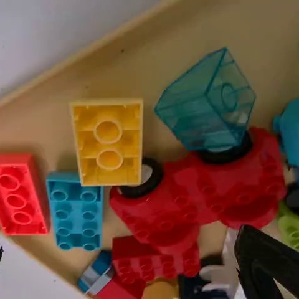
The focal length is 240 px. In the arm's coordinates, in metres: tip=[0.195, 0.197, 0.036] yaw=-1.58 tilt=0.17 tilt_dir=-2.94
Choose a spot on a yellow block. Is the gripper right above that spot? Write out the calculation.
Yellow block: pixel (132, 143)
Going straight down, the gripper lands at: (114, 171)
Gap right in the image: about 0.010 m
Gap up in the image: about 0.014 m
Image right, in the arm's axes = (cos(yaw), sin(yaw)) = (cos(-1.58), sin(-1.58)) = (-0.009, -1.000)
Image up, in the arm's axes = (-sin(yaw), cos(yaw)) = (1.000, -0.009)
Move = gap right * image right + gap up * image up = 0.010 * (-0.009, -1.000) + 0.014 * (1.000, -0.009) = (0.014, -0.010) m
Target = tip + move = (0.195, 0.197) + (0.014, -0.010) = (0.209, 0.187) m
Distance to move = sqrt(0.014^2 + (-0.010)^2) = 0.017 m
Lined up (within 0.02 m)? 0.017 < 0.02, so yes
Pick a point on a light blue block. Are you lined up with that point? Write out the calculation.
Light blue block: pixel (76, 212)
Going straight down, the gripper lands at: (114, 171)
Gap right in the image: about -0.023 m
Gap up in the image: about -0.036 m
Image right, in the arm's axes = (cos(yaw), sin(yaw)) = (cos(-1.58), sin(-1.58)) = (-0.009, -1.000)
Image up, in the arm's axes = (-sin(yaw), cos(yaw)) = (1.000, -0.009)
Move = gap right * image right + gap up * image up = -0.023 * (-0.009, -1.000) + (-0.036) * (1.000, -0.009) = (-0.036, 0.023) m
Target = tip + move = (0.195, 0.197) + (-0.036, 0.023) = (0.159, 0.220) m
Distance to move = sqrt((-0.036)^2 + 0.023^2) = 0.043 m
Lined up (within 0.02 m)? 0.043 >= 0.02, so no
